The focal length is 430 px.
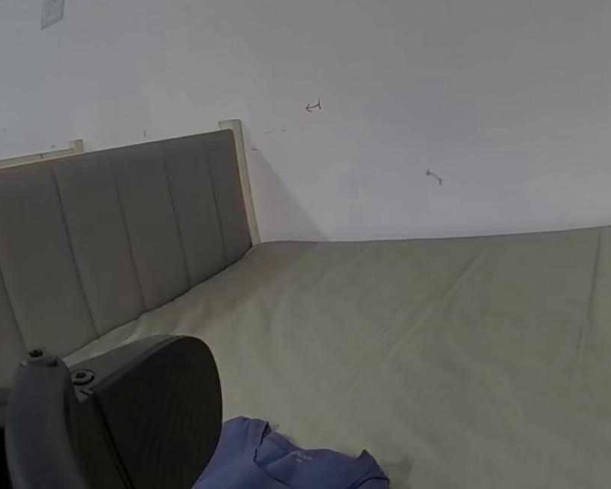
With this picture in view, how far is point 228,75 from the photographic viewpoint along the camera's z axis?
4.272 ft

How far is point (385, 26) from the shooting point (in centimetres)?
102.8

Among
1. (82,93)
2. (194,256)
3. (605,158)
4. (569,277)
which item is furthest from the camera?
(82,93)

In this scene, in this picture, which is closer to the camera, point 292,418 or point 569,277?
point 292,418

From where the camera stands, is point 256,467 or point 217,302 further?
point 217,302

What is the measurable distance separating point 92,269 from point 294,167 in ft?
2.19

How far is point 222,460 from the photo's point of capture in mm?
490

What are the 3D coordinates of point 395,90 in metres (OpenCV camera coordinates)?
(0.232, -0.410, 1.074)

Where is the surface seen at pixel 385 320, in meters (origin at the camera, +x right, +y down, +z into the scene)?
(0.137, 0.138, 0.765)

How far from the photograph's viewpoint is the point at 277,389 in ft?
2.05

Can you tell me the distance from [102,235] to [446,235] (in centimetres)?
86.5

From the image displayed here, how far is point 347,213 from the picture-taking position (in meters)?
1.26

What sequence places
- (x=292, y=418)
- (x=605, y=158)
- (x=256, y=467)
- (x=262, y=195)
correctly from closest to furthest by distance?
1. (x=256, y=467)
2. (x=292, y=418)
3. (x=605, y=158)
4. (x=262, y=195)

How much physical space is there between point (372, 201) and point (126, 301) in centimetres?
70.3

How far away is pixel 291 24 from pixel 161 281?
0.79 meters

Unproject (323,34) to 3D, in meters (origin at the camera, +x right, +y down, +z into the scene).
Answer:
(0.028, -0.583, 1.116)

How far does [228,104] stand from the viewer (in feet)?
4.37

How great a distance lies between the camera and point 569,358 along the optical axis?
51.3 centimetres

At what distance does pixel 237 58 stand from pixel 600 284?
117.8 centimetres

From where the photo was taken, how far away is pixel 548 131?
0.93 m

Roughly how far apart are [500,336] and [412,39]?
794 millimetres

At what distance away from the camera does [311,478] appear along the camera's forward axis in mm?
439

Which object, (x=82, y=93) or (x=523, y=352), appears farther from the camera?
(x=82, y=93)
